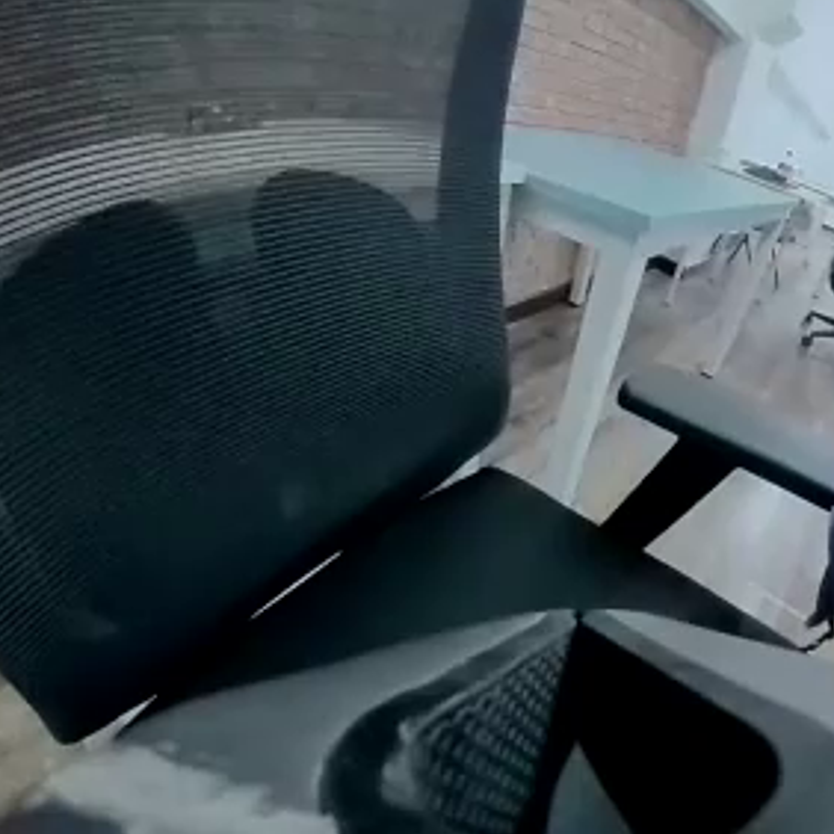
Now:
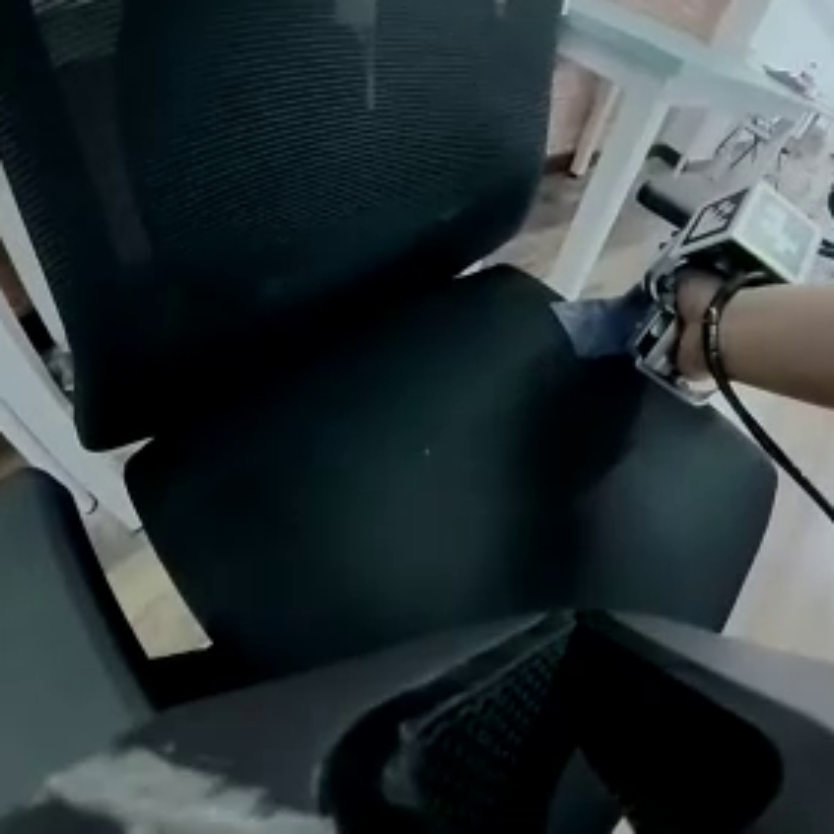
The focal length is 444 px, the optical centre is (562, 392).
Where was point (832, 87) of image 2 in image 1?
[811, 165]
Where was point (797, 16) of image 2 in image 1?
[763, 104]
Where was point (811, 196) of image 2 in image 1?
[812, 273]
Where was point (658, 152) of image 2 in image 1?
[653, 269]
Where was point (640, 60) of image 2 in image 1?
[608, 223]
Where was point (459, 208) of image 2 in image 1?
[420, 437]
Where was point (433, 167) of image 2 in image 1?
[377, 409]
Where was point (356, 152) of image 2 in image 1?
[277, 424]
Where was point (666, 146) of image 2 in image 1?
[661, 259]
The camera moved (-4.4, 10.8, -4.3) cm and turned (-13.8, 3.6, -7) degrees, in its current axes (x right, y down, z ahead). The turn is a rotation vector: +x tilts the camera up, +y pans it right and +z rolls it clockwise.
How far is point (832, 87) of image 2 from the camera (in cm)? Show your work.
Same point in image 1: (811, 165)
Lens distortion: too large to triangulate
Depth by eye: about 278.2 cm
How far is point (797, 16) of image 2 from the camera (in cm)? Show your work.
Same point in image 1: (763, 104)
Lens distortion: too large to triangulate
Depth by eye: about 200.2 cm
